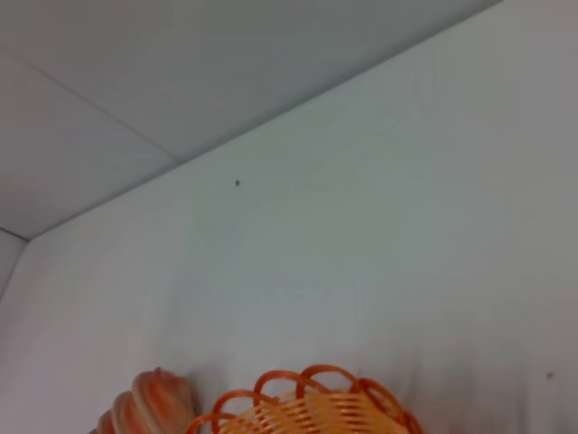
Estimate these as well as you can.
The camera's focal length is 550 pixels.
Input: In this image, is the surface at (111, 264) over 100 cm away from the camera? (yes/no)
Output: No
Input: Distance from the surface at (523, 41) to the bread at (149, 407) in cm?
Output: 30.3 cm
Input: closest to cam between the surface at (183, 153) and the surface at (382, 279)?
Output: The surface at (382, 279)
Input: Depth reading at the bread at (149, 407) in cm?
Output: 33.6 cm
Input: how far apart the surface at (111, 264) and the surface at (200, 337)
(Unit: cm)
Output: 22.7 cm
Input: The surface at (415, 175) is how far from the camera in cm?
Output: 31.2 cm
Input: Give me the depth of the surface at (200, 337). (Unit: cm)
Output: 39.3 cm
